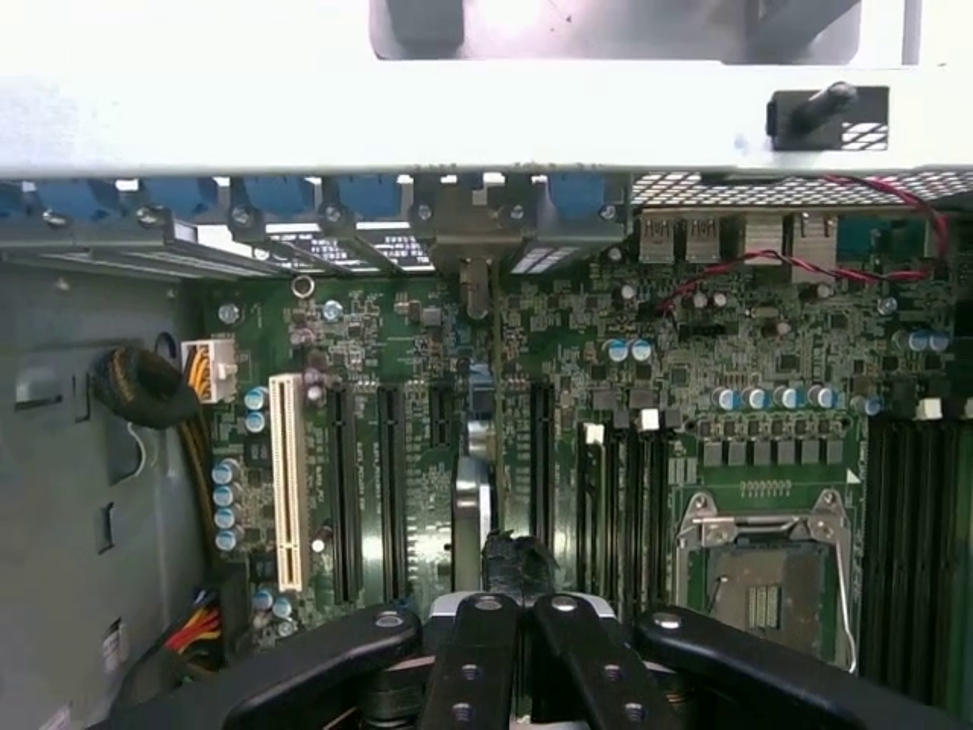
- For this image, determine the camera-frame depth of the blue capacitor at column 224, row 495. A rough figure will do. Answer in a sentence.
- The camera is separated from the blue capacitor at column 224, row 495 by 9 in.
